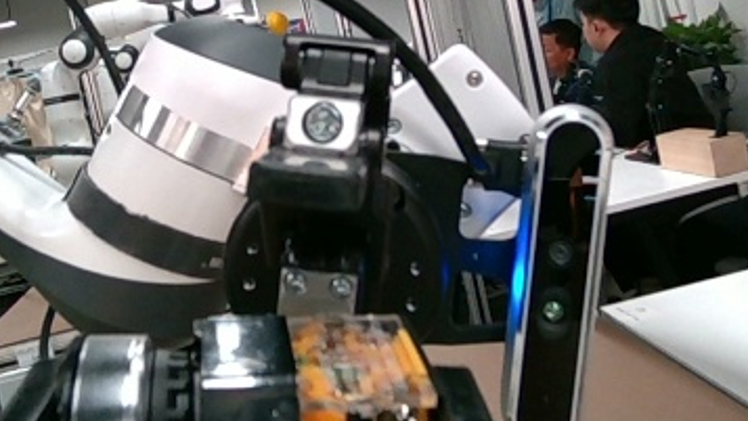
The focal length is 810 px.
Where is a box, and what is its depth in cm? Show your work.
Position in the image: (690, 149)
Opposite edges: (658, 152), (746, 152)
Size in the image = 746 - 658 = 88 px
Actual size: about 23.2 cm
Depth = focal length * actual size / size in the image = 810 * 23.2 / 88 = 213.5 cm
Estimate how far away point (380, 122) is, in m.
0.19
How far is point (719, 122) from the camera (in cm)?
213.7
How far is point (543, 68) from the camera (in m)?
1.24
